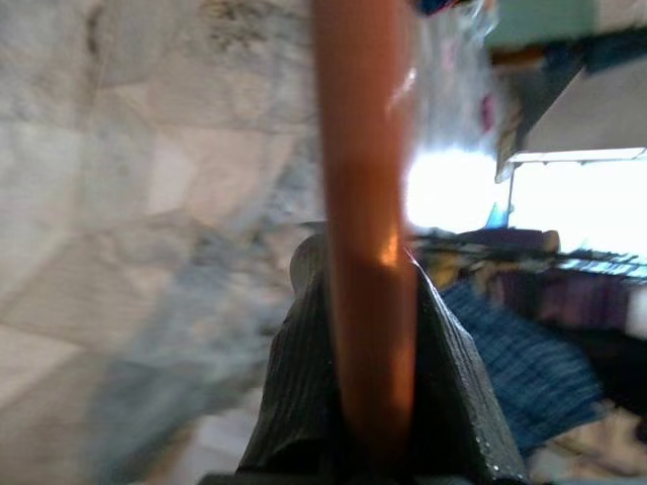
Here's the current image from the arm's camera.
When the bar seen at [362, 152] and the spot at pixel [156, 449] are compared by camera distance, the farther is the spot at pixel [156, 449].
